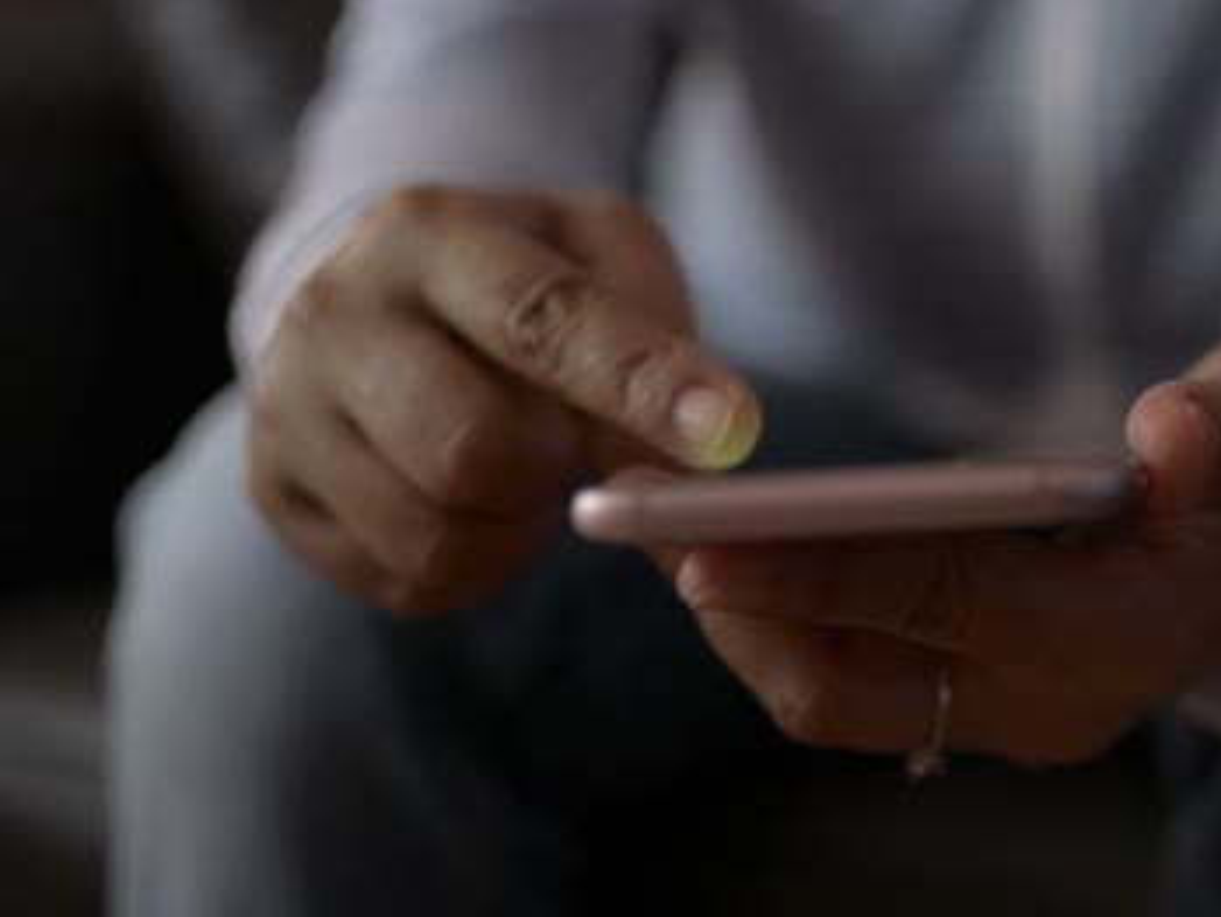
Determine the additional camera distance of the spot at (477, 778) over the smartphone at (858, 498). Use centimetres.
20.1 cm.
How far do you reckon the spot at (551, 439) is from the smartphone at (858, 498) (centimetres)?
13.4 cm.
What's the additional depth of the spot at (736, 740) compared with the spot at (551, 439) (centimetres)?
12.8 cm.
I'm wondering how far the spot at (659, 526) is from the spot at (477, 778). Use centimetres.
22.1 cm.
camera to the spot at (659, 526) distance pls
Use centimetres.
53.3 cm.
